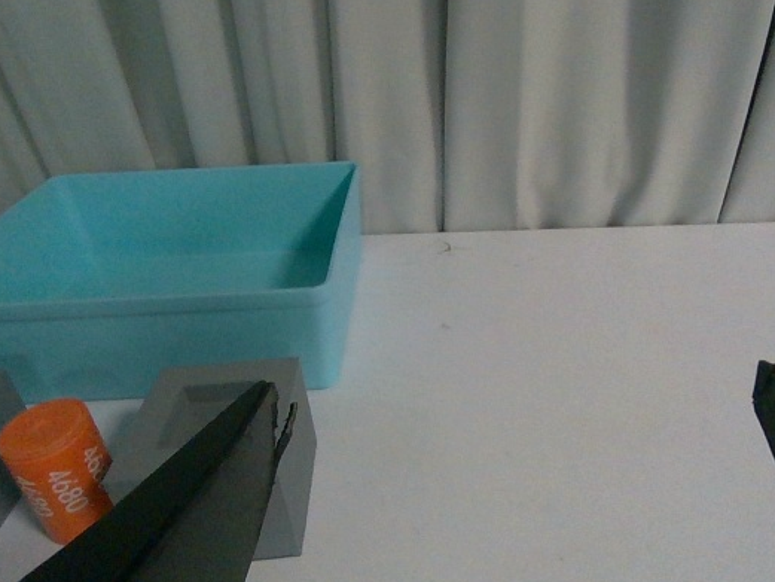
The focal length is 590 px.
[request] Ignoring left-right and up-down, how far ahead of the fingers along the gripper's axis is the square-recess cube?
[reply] Looks like 13.9 centimetres.
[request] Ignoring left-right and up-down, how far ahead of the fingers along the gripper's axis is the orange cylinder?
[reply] Looks like 14.8 centimetres.
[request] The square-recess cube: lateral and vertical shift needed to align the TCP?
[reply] It needs 9.7 centimetres left and 21.1 centimetres down.
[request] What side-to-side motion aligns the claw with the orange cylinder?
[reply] 22.8 centimetres left to line up with the orange cylinder.
